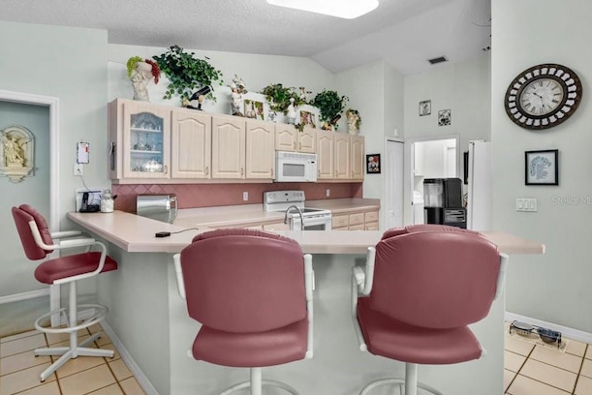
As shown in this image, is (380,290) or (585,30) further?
(585,30)

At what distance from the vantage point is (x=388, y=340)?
1158 mm

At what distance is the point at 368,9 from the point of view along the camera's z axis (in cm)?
306

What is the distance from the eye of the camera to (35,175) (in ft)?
11.6

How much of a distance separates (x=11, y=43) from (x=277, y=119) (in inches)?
106

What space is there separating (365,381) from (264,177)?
9.20 ft

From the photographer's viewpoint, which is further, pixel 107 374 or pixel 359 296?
pixel 107 374

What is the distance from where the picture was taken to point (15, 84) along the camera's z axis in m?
2.73

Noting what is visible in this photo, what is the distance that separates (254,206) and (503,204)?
110 inches

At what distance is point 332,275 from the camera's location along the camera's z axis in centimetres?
159

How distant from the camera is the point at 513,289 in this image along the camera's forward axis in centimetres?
302

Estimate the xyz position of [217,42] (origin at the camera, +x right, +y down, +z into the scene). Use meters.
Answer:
(-0.89, -1.76, 3.81)

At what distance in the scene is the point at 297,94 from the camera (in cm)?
475

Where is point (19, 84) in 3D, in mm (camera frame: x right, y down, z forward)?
(-2273, -928, 2746)

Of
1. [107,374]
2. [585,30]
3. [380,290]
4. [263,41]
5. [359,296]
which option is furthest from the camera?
[263,41]

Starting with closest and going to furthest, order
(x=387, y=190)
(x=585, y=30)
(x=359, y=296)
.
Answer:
1. (x=359, y=296)
2. (x=585, y=30)
3. (x=387, y=190)

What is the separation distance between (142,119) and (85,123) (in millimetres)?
492

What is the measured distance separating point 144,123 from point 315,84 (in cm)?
281

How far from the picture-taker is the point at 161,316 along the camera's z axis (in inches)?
65.9

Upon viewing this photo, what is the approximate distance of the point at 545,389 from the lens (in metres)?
2.02

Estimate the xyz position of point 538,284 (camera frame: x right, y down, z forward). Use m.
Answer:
(2.05, 0.74, 2.89)

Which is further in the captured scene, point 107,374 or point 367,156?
point 367,156

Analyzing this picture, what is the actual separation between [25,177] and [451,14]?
4847 millimetres
